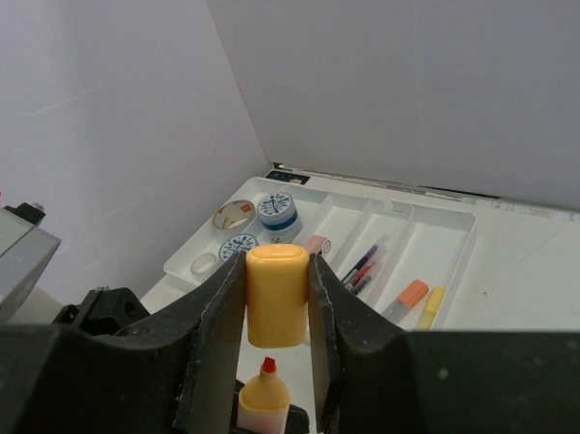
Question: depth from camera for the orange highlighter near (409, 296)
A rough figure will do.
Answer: 0.49 m

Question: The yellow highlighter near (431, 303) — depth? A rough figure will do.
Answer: 0.48 m

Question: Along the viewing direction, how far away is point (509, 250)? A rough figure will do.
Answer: 0.53 m

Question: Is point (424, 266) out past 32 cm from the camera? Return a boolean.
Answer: true

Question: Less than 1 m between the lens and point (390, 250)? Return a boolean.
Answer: true

